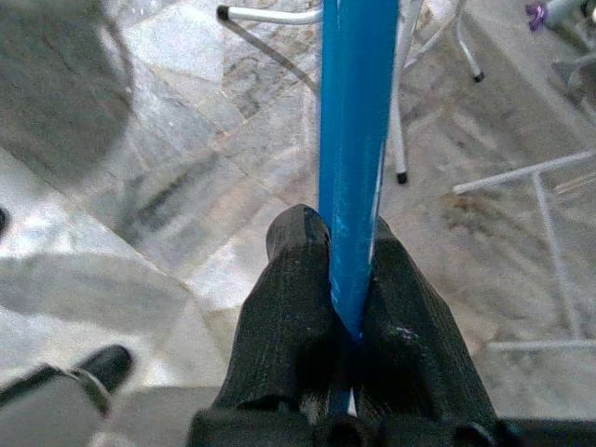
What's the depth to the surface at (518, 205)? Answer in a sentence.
The surface at (518, 205) has a depth from the camera of 107.1 cm.
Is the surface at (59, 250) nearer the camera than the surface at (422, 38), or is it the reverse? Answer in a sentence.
Looking at the surface at (59, 250) and the surface at (422, 38), the camera sits closer to the surface at (59, 250).
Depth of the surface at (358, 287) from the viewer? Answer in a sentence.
Seen from the camera, the surface at (358, 287) lies at a depth of 6.0 cm.
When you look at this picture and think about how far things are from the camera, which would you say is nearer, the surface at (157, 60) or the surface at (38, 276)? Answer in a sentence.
Between the surface at (157, 60) and the surface at (38, 276), the lens is nearest to the surface at (38, 276).
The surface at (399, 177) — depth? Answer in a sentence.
Along the camera's viewing axis, the surface at (399, 177) is 92.1 cm out.
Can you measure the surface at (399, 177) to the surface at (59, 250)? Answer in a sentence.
A straight line from the surface at (399, 177) to the surface at (59, 250) would be 72.8 cm long.
